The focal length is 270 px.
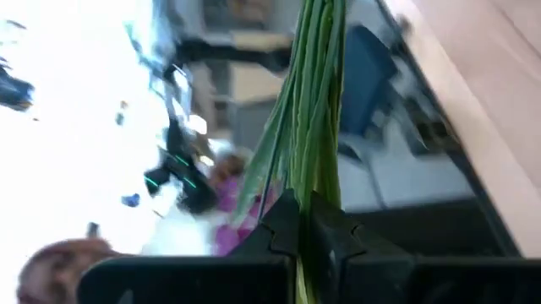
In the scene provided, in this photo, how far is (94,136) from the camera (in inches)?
118.48

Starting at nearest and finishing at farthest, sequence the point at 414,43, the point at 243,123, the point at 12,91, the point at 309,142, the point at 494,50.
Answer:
the point at 309,142
the point at 494,50
the point at 414,43
the point at 243,123
the point at 12,91

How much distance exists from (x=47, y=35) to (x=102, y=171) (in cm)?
148.8

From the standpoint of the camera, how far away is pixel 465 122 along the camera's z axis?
31.6 centimetres

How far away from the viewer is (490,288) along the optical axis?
34mm

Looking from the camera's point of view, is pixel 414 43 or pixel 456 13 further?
pixel 414 43

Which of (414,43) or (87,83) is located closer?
(414,43)

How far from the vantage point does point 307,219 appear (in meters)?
0.086

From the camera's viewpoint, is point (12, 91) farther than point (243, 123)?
Yes

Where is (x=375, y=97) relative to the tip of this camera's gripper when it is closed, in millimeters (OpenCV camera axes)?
(399, -239, 959)

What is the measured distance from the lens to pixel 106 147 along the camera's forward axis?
10.093ft

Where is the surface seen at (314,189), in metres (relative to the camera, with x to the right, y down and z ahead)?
(0.016, 0.013, 0.102)

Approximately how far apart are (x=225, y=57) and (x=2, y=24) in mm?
2869

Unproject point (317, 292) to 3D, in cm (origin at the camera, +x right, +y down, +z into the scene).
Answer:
(1.4, 4.1, 8.1)

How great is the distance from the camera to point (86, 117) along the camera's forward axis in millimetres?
2976

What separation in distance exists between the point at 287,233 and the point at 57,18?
3.839 m

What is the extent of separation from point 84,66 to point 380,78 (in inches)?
128.13

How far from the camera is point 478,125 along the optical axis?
300 mm

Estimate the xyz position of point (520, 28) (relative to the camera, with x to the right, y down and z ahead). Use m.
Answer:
(0.231, -0.116, 0.251)

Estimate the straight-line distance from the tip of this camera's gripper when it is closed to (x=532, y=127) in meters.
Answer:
0.266

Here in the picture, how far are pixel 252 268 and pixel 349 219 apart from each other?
48 mm

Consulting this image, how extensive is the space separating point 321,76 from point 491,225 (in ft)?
0.996

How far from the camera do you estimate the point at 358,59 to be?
115.4 centimetres

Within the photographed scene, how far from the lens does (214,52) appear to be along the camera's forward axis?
740 millimetres

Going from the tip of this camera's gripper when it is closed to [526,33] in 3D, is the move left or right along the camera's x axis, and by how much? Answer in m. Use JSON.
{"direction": "right", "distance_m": 0.221}

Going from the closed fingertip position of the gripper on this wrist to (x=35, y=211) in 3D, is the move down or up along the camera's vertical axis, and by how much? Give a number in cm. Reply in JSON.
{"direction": "down", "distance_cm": 54.0}

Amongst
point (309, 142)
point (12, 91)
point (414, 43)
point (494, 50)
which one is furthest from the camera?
point (12, 91)
